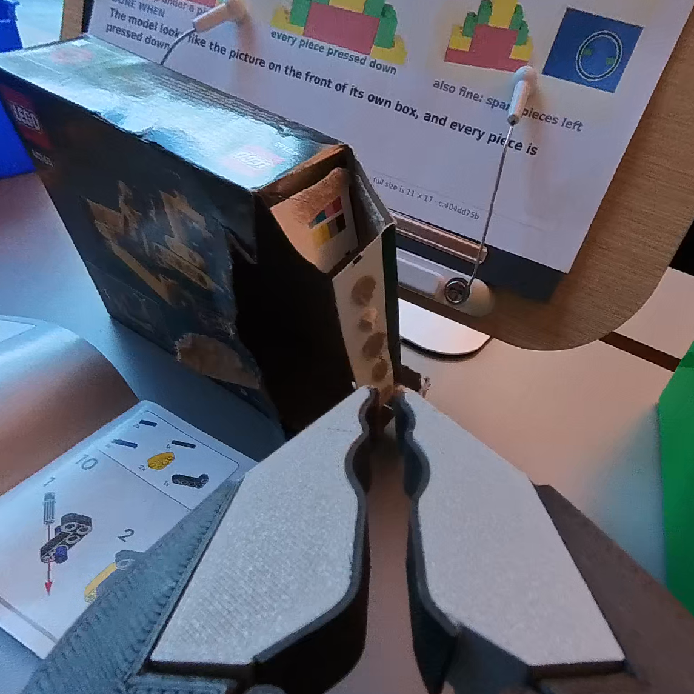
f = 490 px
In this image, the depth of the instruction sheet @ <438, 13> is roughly 9.4in.
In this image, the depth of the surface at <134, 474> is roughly 8.2in.
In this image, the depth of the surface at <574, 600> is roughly 2.5in.
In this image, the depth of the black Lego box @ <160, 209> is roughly 7.7in.
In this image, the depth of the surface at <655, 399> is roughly 11.4in.
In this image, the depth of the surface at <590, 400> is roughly 11.2in.
